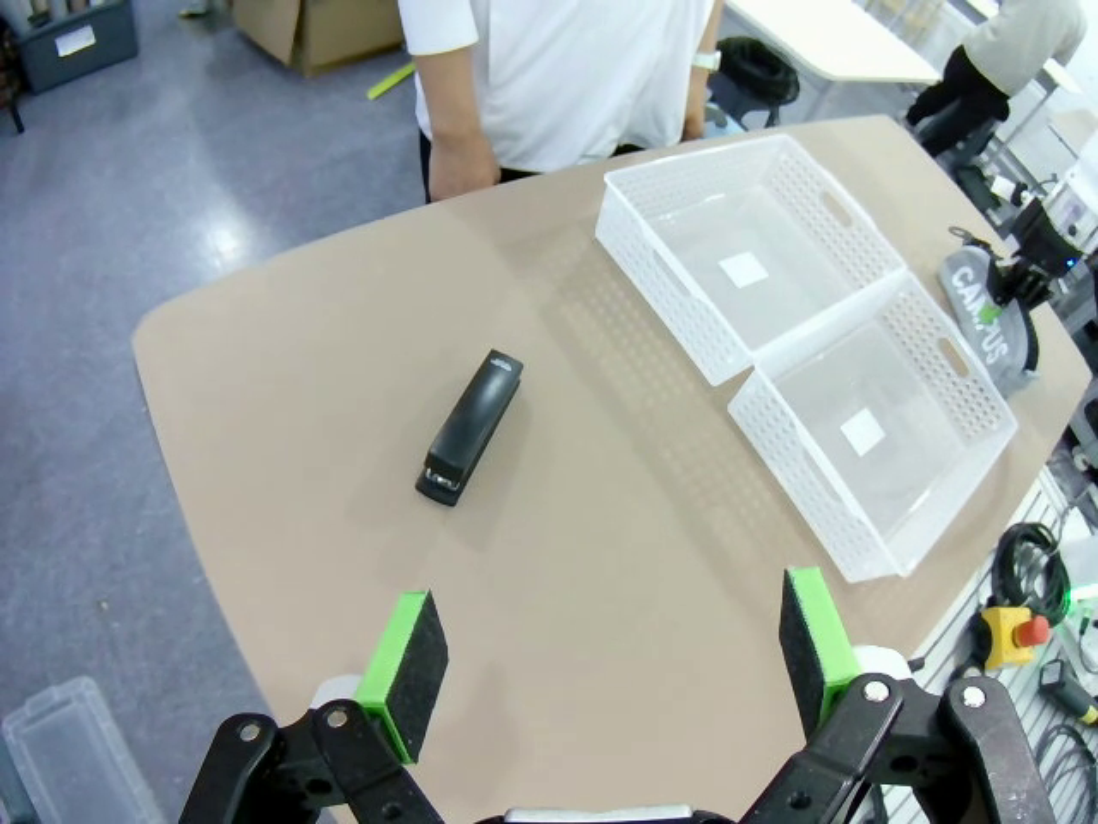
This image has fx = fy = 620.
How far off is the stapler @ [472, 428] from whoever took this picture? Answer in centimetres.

42.0 cm

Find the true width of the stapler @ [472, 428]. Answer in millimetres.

34 mm

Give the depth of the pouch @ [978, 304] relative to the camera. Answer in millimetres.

662 mm

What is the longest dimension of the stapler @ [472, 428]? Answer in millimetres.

120 mm

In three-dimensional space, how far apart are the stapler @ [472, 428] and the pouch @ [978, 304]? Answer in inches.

26.4 in

